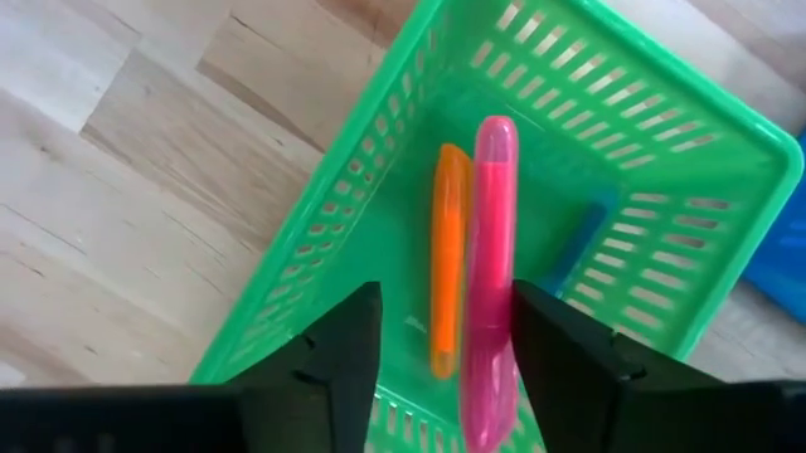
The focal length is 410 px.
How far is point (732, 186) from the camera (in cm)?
12.6
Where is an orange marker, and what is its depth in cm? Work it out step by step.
Pixel: (448, 263)
Edge pixels: (439, 377), (455, 145)
Size in the image = √((455 - 439)² + (377 - 145)²) = 233 px
Physical size ≈ 8.9 cm
Depth = focal length × physical size / size in the image = 410 × 8.9 / 233 = 15.7 cm
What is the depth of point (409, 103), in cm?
13.6
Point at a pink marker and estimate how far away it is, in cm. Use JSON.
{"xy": [489, 277], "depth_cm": 10.3}
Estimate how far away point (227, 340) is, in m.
0.10
